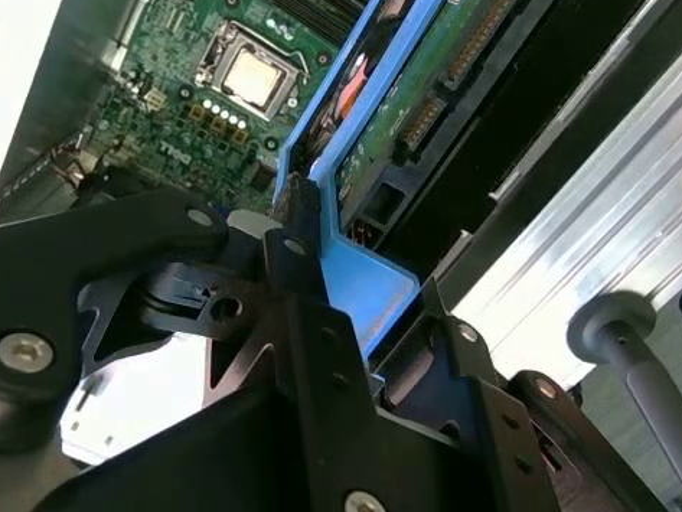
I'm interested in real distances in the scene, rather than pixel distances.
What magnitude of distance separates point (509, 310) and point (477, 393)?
0.467 metres

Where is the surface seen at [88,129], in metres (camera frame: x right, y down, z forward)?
(-0.196, -0.099, 0.436)

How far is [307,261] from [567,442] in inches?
2.40

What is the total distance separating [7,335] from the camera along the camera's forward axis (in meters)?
0.067

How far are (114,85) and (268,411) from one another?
0.405 m

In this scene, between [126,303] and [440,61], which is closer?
[126,303]

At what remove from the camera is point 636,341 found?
525mm

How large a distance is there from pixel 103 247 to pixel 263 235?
0.040 m

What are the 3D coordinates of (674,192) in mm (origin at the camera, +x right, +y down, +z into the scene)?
(281, -53, 499)

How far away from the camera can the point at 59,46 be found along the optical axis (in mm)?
296

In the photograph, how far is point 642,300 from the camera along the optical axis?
1.787 feet

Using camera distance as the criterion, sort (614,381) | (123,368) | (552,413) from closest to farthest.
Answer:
(552,413)
(123,368)
(614,381)

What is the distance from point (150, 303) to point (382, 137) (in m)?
0.072

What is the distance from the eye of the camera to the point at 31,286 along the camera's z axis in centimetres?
7.5

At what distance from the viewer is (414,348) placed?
5.19 inches

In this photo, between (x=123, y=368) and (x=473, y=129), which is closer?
(x=473, y=129)

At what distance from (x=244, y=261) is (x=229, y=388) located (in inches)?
1.02

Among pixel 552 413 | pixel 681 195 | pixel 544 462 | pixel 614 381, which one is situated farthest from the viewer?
pixel 614 381

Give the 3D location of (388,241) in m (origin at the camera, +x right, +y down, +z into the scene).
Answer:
(0.012, -0.003, 0.143)

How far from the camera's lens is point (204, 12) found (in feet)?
1.313

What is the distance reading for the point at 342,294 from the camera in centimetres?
13.7

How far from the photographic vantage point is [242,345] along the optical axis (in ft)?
0.368

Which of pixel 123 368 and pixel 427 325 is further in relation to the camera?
pixel 123 368
